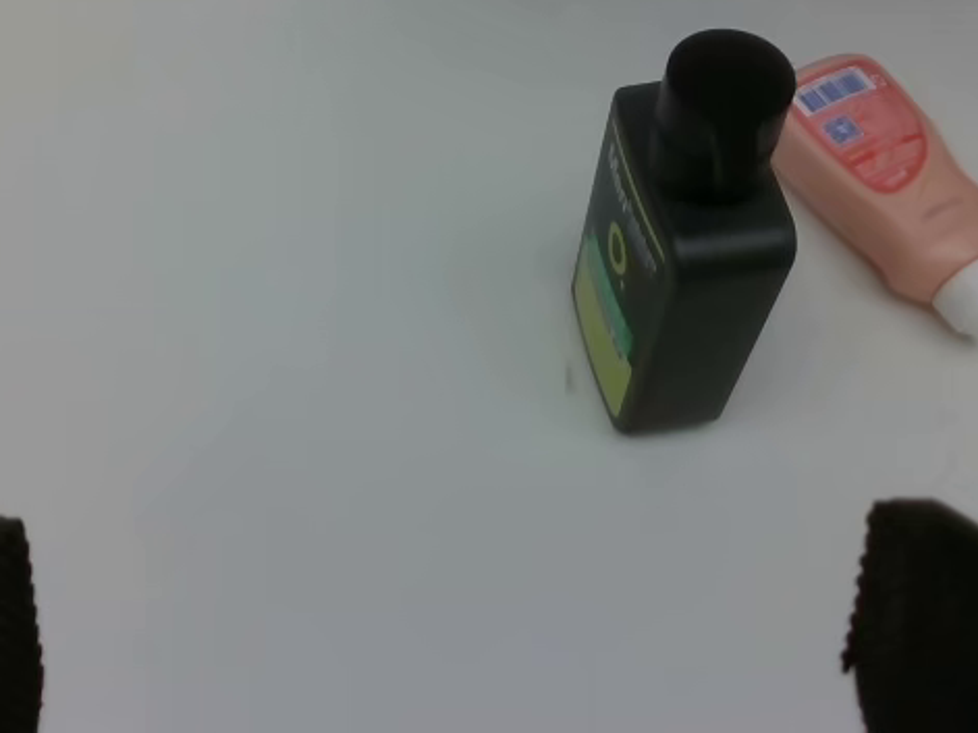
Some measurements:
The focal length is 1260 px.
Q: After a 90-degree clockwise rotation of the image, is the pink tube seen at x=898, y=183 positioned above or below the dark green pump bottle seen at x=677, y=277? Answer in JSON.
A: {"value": "below"}
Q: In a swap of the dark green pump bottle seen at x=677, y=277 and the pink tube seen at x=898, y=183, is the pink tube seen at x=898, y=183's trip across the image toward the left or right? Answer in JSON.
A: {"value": "left"}
